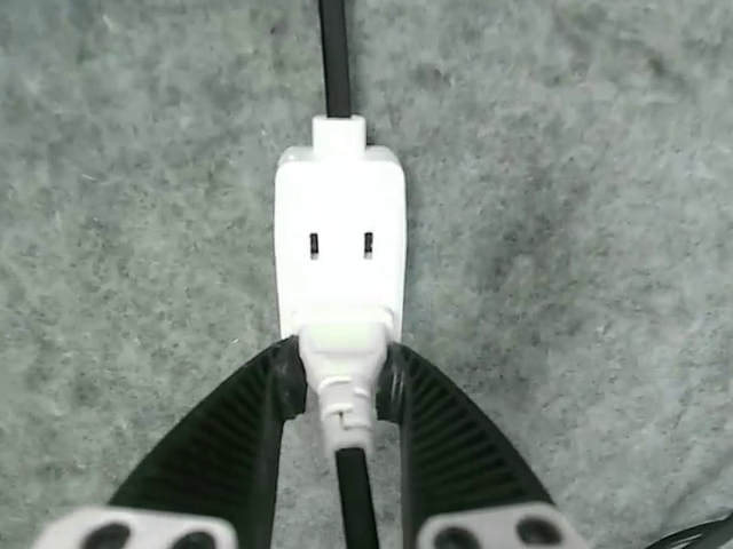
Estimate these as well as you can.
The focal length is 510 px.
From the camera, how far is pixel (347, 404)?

About 10.8cm.

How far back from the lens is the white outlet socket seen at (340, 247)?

About 10.6cm.

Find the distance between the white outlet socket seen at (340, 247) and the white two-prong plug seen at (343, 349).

About 2.2cm.

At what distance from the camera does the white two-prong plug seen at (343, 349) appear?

About 11.2cm.

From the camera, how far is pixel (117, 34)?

About 10.1cm.

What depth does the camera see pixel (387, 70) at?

About 10.5cm.

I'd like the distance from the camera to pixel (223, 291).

About 12.6cm.

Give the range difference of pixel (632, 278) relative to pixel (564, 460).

About -2.6cm.

